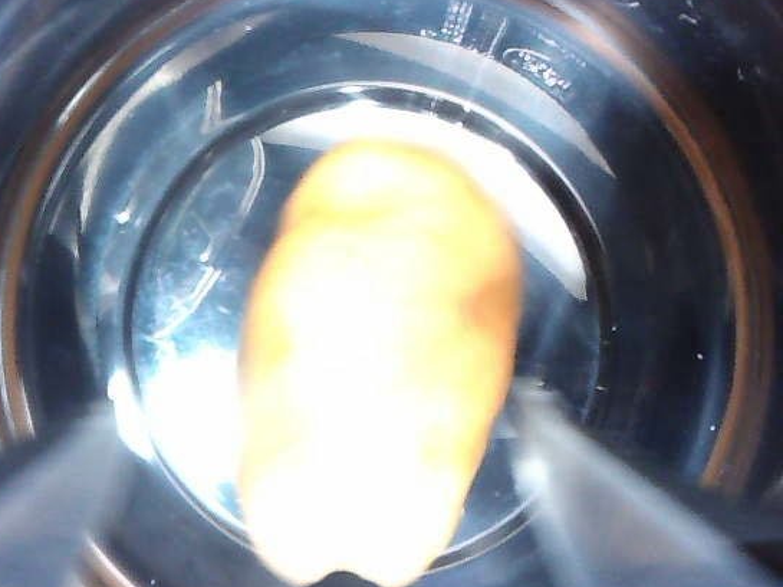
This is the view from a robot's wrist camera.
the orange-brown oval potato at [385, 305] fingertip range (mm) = 26
